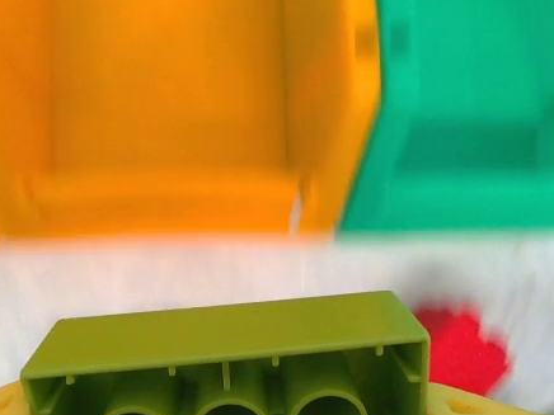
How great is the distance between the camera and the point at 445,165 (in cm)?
23.4

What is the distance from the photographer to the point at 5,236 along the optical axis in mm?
164

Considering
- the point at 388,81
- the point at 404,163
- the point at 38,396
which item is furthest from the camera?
the point at 404,163

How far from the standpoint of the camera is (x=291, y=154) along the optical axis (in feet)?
0.68

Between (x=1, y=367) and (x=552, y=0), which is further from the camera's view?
(x=552, y=0)

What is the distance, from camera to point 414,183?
182 mm

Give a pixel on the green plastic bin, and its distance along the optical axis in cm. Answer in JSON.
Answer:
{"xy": [493, 81], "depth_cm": 24.2}

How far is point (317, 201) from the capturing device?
176mm

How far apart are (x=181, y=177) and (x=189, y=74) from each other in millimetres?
65

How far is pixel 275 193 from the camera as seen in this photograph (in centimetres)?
17.4

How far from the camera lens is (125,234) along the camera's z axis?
175 millimetres

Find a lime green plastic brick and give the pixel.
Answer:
[226,405]

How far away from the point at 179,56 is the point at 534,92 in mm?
165

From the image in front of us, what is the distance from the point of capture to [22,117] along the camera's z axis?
0.16 metres

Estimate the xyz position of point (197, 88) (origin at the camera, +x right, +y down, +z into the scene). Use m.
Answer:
(-0.034, -0.051, 0.213)

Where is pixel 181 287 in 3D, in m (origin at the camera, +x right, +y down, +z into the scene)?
(-0.041, 0.034, 0.209)

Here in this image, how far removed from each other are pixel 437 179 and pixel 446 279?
6.7 centimetres

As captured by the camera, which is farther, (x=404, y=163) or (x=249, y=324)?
(x=404, y=163)

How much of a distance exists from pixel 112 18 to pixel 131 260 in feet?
0.34
